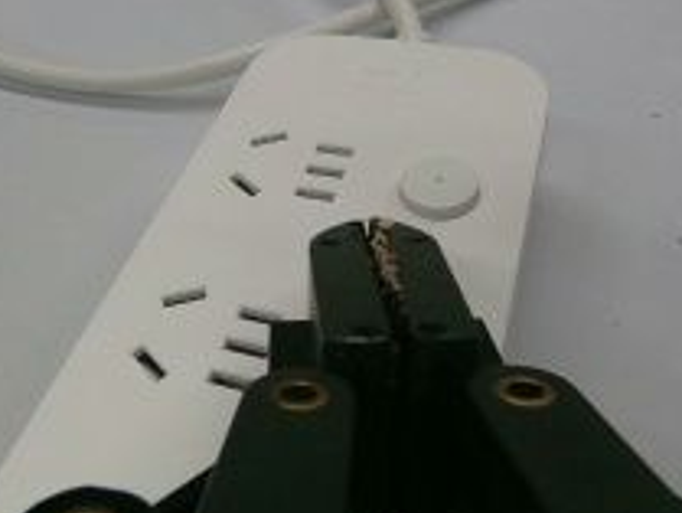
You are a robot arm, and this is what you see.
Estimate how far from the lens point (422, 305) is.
Approx. 86 mm.
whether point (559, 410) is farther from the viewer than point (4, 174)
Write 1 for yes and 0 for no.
0
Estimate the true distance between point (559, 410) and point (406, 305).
Approx. 23 mm.
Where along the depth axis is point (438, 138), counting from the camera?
Approx. 148 mm.
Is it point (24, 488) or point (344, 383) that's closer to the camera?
Point (344, 383).
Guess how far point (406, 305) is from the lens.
Approx. 86 mm.
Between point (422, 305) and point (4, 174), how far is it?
Approx. 157 mm.
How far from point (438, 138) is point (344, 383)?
Approx. 84 mm.
